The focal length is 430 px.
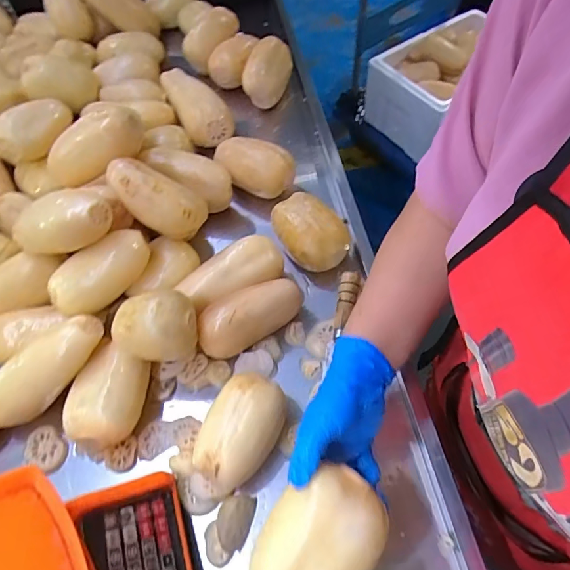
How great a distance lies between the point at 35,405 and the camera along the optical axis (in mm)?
502

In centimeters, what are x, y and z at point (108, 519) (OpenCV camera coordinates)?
(-17.2, 22.9, 41.4)

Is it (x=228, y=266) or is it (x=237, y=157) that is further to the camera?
(x=237, y=157)

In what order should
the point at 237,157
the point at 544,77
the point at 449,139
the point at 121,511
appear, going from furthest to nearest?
1. the point at 237,157
2. the point at 121,511
3. the point at 449,139
4. the point at 544,77

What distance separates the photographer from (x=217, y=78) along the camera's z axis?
0.920m

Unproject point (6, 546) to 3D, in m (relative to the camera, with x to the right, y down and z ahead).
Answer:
(-0.245, 0.230, 0.373)

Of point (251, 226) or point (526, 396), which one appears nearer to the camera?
point (526, 396)

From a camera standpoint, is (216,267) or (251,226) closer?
(216,267)

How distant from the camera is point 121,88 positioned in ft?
2.746

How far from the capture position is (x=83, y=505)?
1.346 feet

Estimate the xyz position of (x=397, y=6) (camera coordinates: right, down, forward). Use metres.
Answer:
(0.422, -1.043, 1.592)

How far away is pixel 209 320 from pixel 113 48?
763mm

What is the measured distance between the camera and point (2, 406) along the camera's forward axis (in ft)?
1.599

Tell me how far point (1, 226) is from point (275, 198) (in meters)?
0.436

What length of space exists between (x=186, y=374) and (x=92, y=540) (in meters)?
0.204

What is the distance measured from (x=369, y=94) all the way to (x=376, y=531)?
1673mm

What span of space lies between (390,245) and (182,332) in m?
0.243

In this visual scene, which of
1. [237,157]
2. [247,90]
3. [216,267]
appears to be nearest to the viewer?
[216,267]

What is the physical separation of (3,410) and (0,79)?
77.8cm

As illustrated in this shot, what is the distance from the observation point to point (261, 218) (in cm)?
74.5

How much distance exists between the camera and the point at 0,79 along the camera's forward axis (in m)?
0.913

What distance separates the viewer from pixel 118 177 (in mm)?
521

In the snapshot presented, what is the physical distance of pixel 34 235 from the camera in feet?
1.678
